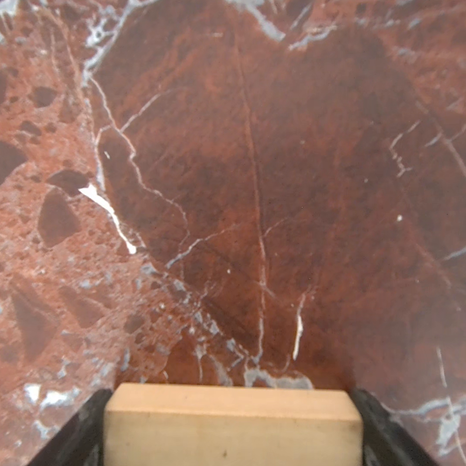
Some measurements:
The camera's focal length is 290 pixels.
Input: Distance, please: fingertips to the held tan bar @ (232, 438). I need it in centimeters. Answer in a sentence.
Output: The distance from the fingertips to the held tan bar @ (232, 438) is 1.2 cm.
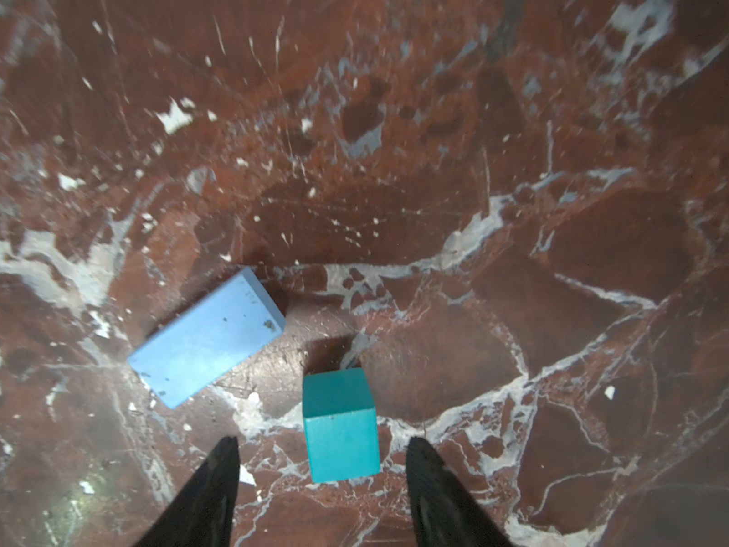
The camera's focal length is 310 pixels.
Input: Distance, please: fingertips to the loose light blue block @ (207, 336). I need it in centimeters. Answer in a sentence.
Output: The distance from the fingertips to the loose light blue block @ (207, 336) is 6.3 cm.
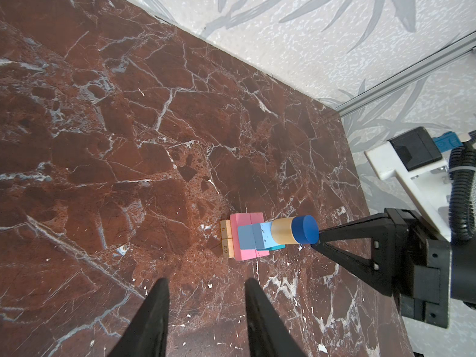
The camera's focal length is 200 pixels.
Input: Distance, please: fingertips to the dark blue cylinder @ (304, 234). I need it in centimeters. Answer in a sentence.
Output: The distance from the fingertips to the dark blue cylinder @ (304, 234) is 16.8 cm.
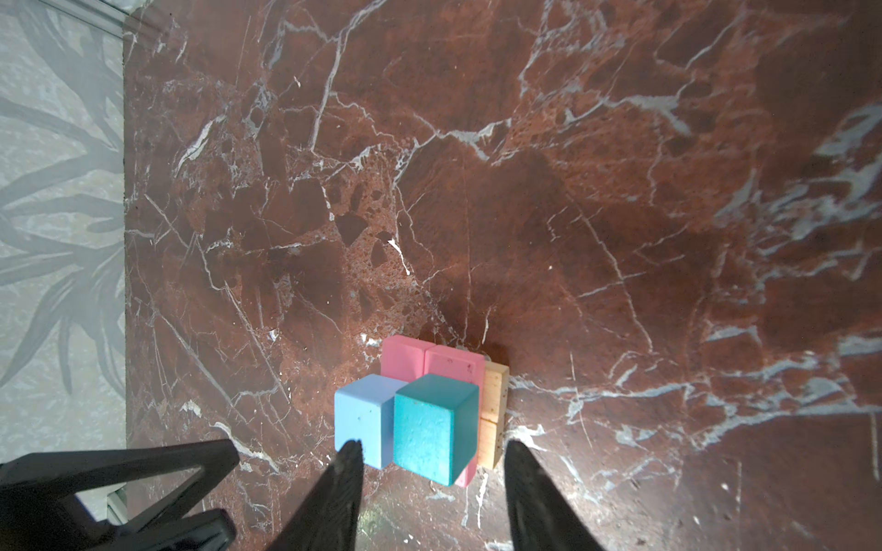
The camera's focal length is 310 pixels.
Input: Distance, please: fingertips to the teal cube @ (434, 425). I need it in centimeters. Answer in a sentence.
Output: The distance from the fingertips to the teal cube @ (434, 425) is 3.2 cm.
